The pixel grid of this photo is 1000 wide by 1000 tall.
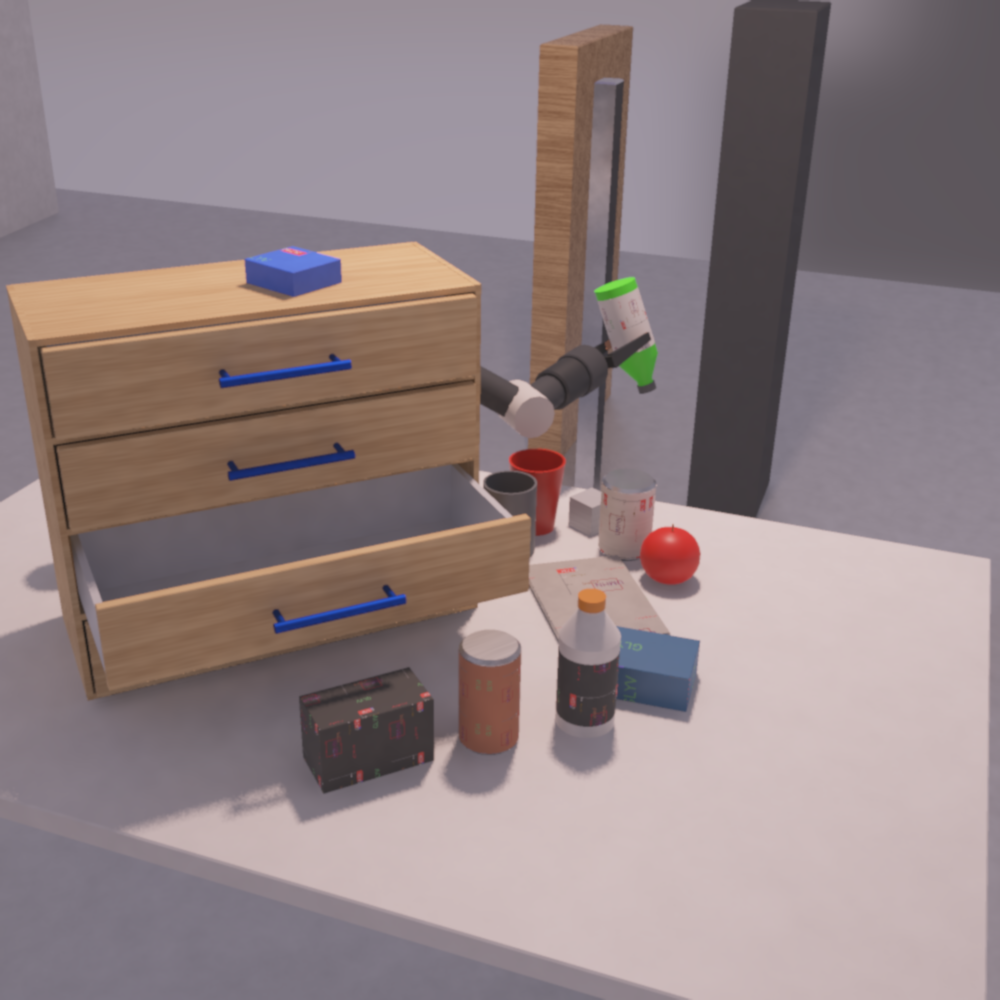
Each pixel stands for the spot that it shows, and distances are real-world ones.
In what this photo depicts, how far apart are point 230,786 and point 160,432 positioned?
374 mm

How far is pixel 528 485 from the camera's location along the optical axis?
168.9 cm

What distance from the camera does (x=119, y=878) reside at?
218.7 cm

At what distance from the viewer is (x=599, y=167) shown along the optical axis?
260.3 centimetres

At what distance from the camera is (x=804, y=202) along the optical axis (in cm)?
327.2

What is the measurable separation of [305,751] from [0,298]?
4.472 metres

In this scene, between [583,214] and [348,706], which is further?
[583,214]

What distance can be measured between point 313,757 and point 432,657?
0.253 meters

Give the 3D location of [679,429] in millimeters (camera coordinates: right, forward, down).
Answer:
(594, 4039, -233)

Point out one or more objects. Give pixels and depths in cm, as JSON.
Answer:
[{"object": "box", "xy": [367, 729], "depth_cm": 123.6}, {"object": "cup", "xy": [546, 480], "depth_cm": 169.9}]

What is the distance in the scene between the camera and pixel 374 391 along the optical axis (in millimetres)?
1377

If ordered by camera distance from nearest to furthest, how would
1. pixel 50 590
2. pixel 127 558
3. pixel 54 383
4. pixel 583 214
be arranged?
pixel 54 383 → pixel 127 558 → pixel 50 590 → pixel 583 214

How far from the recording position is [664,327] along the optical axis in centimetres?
497.2

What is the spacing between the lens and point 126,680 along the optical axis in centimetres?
121.0

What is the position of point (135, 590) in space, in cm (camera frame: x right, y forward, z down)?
(-41.1, 137.5, 10.2)

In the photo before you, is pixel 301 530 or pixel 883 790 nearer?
pixel 883 790

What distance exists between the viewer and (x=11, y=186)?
6.073 metres

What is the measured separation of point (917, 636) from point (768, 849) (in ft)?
1.522
